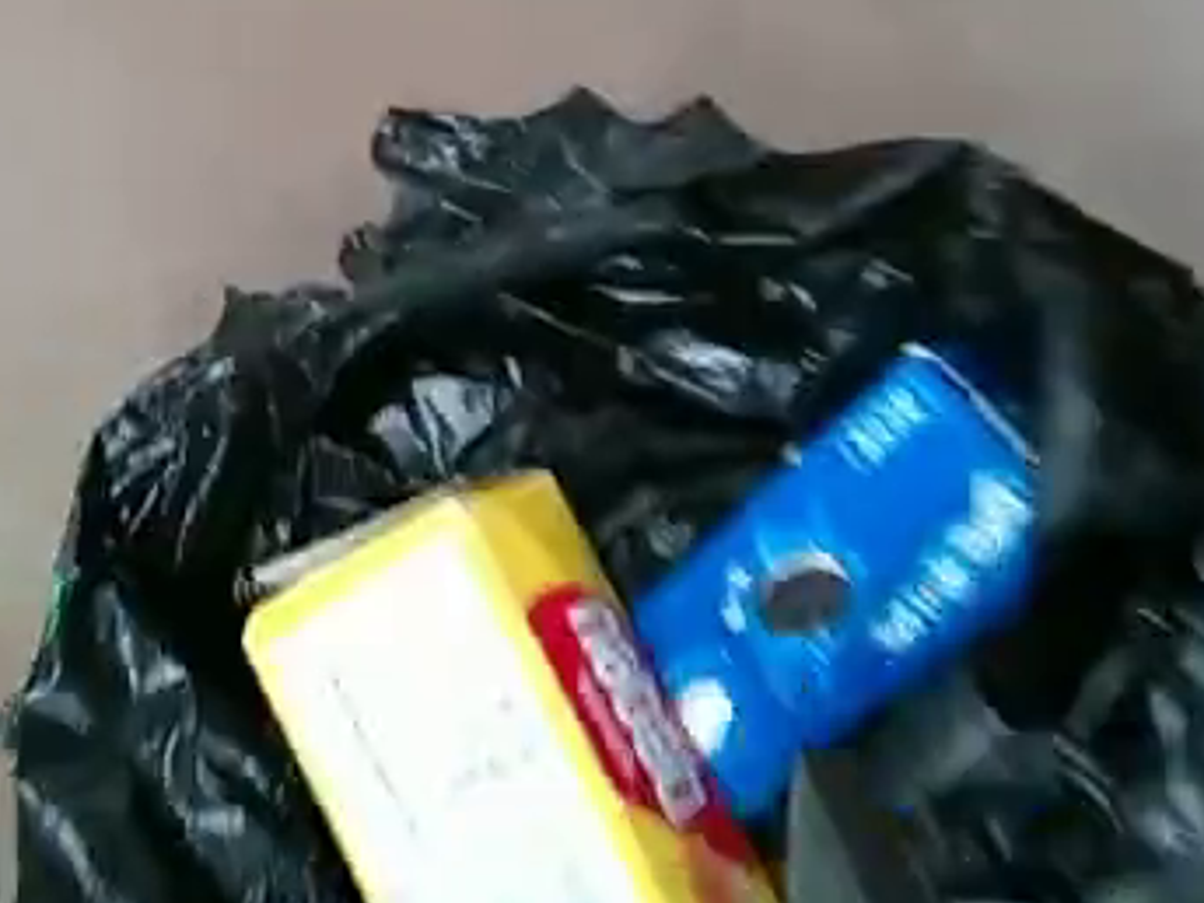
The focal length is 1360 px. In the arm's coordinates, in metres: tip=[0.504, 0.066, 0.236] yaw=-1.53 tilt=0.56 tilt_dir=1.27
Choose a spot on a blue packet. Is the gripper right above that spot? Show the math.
Blue packet: at (852, 565)
Spot straight below the gripper: (846, 576)
Offset right in the image ~ 0.001 m
Offset up in the image ~ 0.003 m
Image right, in the arm's axes = (cos(yaw), sin(yaw)) = (cos(-1.53), sin(-1.53)) = (0.041, -0.999)
Image up, in the arm's axes = (-sin(yaw), cos(yaw)) = (0.999, 0.041)
Move = offset right * image right + offset up * image up = 0.001 * (0.041, -0.999) + 0.003 * (0.999, 0.041) = (0.003, -0.001) m
Target = tip + move = (0.504, 0.066) + (0.003, -0.001) = (0.507, 0.065) m
Length of the move = sqrt(0.003**2 + (-0.001)**2) = 0.003 m
Lined up (within 0.02 m)? 0.003 < 0.02, so yes
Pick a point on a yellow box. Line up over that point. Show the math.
Yellow box: at (516, 824)
Spot straight below the gripper: (846, 576)
Offset right in the image ~ -0.072 m
Offset up in the image ~ -0.060 m
Image right, in the arm's axes = (cos(yaw), sin(yaw)) = (cos(-1.53), sin(-1.53)) = (0.041, -0.999)
Image up, in the arm's axes = (-sin(yaw), cos(yaw)) = (0.999, 0.041)
Move = offset right * image right + offset up * image up = -0.072 * (0.041, -0.999) + (-0.060) * (0.999, 0.041) = (-0.063, 0.069) m
Target = tip + move = (0.504, 0.066) + (-0.063, 0.069) = (0.441, 0.135) m
Length of the move = sqrt((-0.063)**2 + 0.069**2) = 0.093 m
Lined up to begin with (within 0.02 m)? 0.093 >= 0.02, so no
